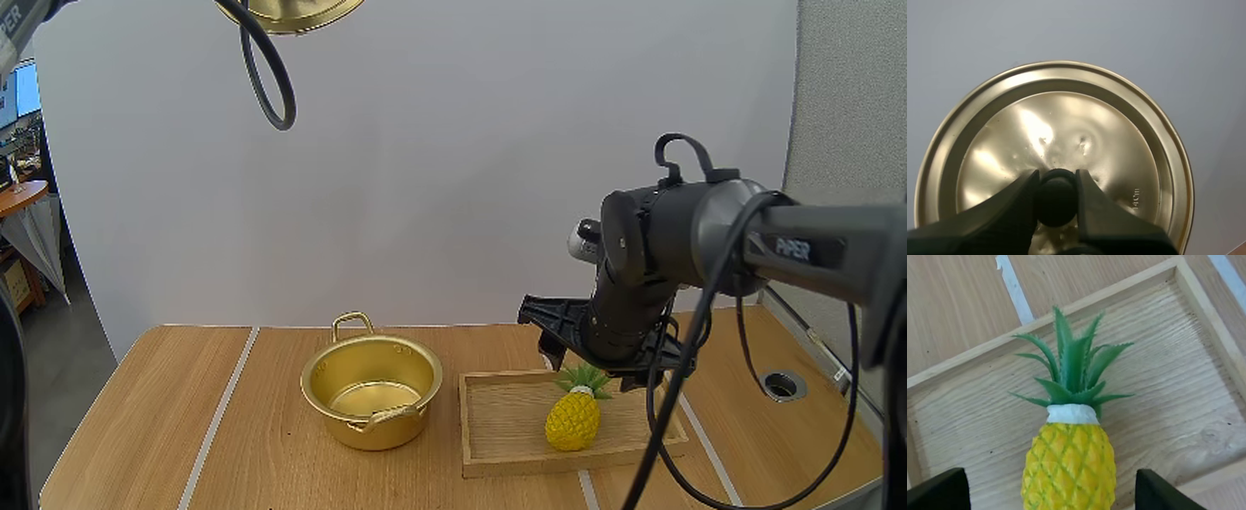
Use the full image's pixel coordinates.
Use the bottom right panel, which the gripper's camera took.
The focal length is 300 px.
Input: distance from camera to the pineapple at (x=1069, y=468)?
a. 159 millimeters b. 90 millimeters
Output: a
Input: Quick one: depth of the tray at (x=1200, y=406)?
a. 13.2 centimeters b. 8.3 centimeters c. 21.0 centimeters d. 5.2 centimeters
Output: c
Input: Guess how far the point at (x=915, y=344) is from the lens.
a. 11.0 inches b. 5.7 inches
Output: a
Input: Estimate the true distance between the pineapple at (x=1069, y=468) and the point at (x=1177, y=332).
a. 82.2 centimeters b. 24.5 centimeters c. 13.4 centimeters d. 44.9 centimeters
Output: c
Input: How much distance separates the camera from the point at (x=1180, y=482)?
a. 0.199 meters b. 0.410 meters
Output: a
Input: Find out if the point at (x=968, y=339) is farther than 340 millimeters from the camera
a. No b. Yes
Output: a
